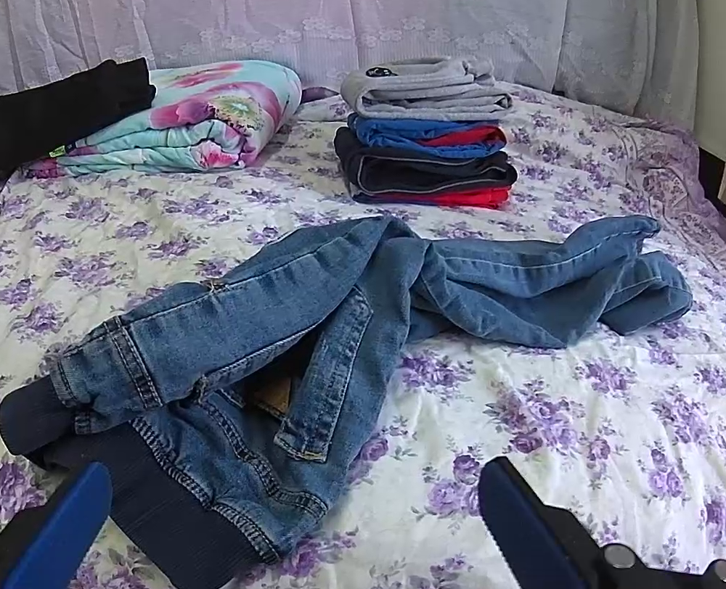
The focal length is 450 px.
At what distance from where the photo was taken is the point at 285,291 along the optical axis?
25.9cm

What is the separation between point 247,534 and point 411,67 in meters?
0.634

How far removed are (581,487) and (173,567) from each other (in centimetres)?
24.4

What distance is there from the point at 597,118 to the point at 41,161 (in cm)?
116.6

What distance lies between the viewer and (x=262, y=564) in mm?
190

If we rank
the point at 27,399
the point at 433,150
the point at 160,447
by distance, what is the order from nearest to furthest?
the point at 27,399
the point at 160,447
the point at 433,150

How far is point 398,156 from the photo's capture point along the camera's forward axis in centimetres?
57.8

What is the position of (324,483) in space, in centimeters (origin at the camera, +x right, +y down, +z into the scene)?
(-1.8, 9.6, 21.4)

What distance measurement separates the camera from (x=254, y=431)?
0.250m

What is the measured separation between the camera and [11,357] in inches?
10.13

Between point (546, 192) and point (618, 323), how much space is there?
0.418 m

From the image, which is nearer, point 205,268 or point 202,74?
point 205,268

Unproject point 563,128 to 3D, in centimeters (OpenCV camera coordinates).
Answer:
(45.3, -37.1, 87.2)

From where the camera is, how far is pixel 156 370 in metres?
0.188

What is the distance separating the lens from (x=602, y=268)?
1.388 feet

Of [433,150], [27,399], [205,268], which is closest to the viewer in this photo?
[27,399]

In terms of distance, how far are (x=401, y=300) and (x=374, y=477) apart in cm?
10.8

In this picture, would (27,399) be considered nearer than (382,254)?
Yes

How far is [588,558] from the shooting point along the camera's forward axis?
0.067m

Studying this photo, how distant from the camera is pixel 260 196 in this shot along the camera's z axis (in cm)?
54.6

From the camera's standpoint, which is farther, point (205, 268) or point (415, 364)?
point (205, 268)

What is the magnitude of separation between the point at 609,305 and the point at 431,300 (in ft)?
0.716

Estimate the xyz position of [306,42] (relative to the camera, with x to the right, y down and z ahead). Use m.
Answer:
(-0.107, -0.577, 0.896)
